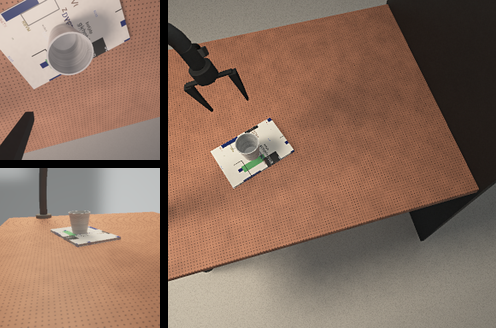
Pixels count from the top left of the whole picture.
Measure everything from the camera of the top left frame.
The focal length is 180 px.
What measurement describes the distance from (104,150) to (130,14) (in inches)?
81.37

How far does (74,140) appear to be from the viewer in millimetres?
1934

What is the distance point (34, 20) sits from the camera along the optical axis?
0.33 metres

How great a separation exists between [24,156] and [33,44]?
182.1cm

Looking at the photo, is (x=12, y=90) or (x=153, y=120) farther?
(x=153, y=120)

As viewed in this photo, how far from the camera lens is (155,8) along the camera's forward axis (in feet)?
1.25

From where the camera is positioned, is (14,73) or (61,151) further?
(61,151)

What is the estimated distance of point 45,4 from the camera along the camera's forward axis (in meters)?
0.32

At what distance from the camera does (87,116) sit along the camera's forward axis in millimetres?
524

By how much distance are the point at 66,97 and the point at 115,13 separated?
23.1 centimetres

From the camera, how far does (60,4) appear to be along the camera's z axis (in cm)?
32.5

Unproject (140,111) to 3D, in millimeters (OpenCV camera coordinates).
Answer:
(191, 99, 568)

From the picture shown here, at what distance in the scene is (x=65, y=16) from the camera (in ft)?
1.11

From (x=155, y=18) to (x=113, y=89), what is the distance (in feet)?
0.65

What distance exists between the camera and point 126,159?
2.43 metres

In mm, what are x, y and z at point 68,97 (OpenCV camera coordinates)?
(-29, 45, 466)

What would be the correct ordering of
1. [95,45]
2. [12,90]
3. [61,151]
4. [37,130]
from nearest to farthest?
[95,45] → [12,90] → [37,130] → [61,151]
